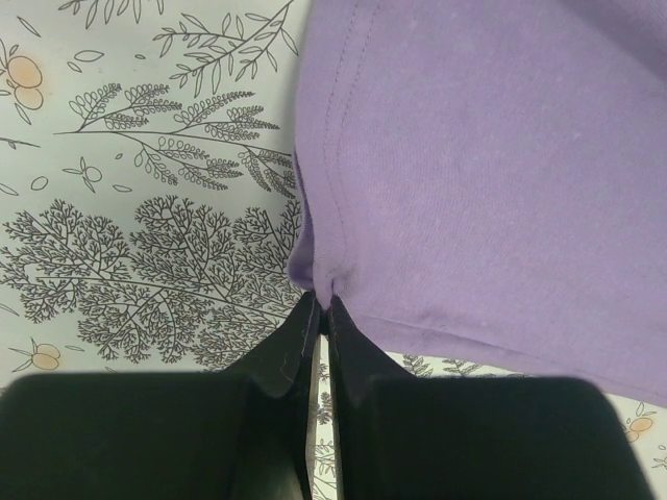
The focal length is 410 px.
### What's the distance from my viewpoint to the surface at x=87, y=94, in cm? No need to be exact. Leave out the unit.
14

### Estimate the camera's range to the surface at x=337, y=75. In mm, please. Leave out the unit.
138

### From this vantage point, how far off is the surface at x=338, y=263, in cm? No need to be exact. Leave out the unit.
16

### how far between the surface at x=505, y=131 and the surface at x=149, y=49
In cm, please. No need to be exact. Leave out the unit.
13

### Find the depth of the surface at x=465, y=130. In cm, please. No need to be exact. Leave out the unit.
15

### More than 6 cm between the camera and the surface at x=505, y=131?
yes

